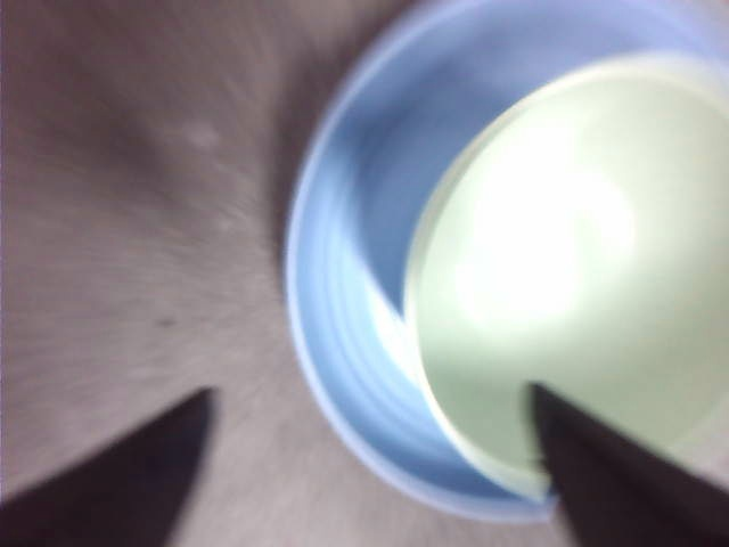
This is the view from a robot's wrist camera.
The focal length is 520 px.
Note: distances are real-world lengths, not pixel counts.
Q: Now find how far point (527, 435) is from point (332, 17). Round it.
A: ~15 centimeters
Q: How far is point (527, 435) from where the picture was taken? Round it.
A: ~17 centimeters
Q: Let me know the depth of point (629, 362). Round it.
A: ~19 centimeters
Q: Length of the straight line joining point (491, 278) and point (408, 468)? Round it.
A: ~8 centimeters
